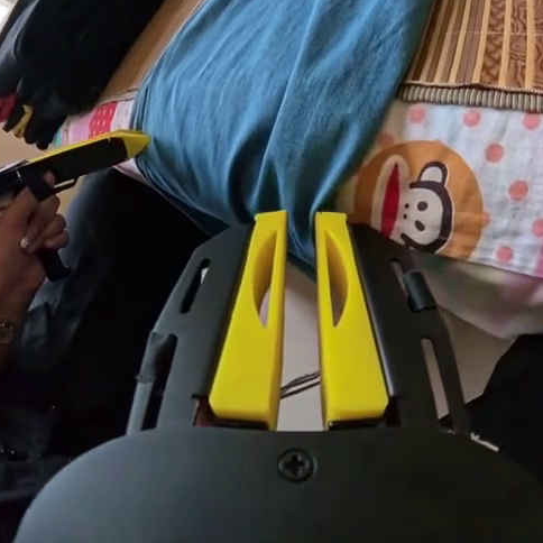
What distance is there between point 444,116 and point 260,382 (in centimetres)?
16.3

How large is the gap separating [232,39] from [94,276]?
338 mm

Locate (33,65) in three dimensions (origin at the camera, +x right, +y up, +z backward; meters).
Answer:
(-0.421, 0.328, -0.373)

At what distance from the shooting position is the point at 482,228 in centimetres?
14.1

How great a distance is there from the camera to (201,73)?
0.264 metres

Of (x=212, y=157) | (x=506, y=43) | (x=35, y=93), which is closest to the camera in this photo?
(x=506, y=43)

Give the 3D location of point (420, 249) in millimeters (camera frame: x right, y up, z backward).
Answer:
(87, 11, -171)

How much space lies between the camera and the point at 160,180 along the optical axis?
1.100 feet

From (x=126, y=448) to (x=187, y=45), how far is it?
392 millimetres

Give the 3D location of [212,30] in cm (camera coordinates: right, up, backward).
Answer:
(-7.1, 26.0, -27.7)

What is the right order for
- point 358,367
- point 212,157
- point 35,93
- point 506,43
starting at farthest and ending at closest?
point 35,93 → point 212,157 → point 506,43 → point 358,367

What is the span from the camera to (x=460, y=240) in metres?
0.152

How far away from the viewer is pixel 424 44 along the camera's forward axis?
14.9 centimetres

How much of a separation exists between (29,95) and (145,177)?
0.470m

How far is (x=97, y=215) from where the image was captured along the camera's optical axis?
1.402 feet

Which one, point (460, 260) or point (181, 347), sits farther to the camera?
point (460, 260)

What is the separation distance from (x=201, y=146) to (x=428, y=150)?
0.188m

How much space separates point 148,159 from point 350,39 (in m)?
0.254

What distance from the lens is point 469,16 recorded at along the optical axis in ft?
0.428

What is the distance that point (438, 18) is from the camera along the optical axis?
0.474 ft

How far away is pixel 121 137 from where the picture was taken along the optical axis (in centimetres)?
28.6

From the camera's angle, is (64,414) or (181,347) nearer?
(181,347)
